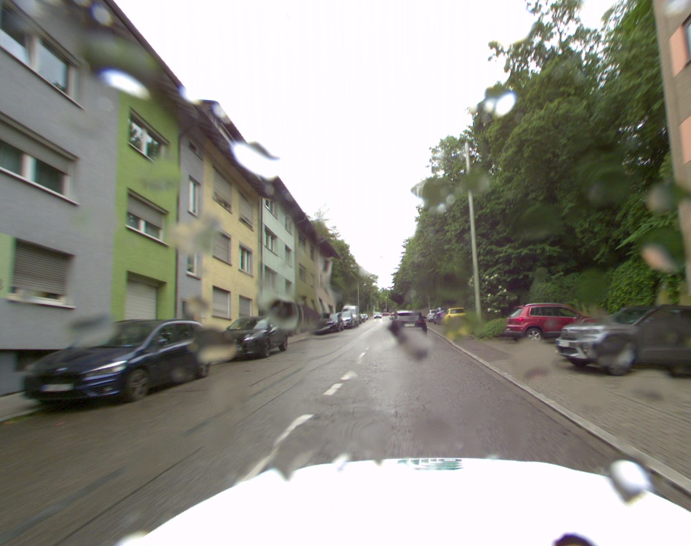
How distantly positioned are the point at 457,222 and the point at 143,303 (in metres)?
15.2

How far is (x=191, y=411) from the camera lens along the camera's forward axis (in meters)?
7.09

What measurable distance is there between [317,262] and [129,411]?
35.7 meters

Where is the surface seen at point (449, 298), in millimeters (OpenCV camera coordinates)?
(13802, 3312, 50551)

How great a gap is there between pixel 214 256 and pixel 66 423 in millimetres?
12692

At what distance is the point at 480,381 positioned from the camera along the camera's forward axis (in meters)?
8.24

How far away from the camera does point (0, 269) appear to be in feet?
33.3

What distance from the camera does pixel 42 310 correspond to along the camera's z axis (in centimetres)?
1103

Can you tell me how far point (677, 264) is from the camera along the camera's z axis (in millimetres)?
12674

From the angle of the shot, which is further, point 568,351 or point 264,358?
point 264,358

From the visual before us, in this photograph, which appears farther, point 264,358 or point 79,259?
point 264,358

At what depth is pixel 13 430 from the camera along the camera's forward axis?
764cm

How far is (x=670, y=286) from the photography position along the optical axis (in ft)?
42.9

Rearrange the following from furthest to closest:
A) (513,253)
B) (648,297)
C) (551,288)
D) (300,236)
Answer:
(300,236)
(513,253)
(551,288)
(648,297)

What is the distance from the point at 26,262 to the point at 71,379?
4.25 metres

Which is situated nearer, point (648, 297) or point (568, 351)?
point (568, 351)

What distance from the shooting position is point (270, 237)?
29131mm

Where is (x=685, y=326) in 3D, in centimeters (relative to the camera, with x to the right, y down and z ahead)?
(801, 120, 804)

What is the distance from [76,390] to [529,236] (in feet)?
59.4

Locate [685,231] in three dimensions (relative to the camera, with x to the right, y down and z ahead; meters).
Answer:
(9.83, -1.27, 10.08)

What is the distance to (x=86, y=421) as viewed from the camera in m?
7.39

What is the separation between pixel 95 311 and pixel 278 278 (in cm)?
1706

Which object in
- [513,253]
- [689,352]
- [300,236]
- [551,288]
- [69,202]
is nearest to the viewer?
[689,352]
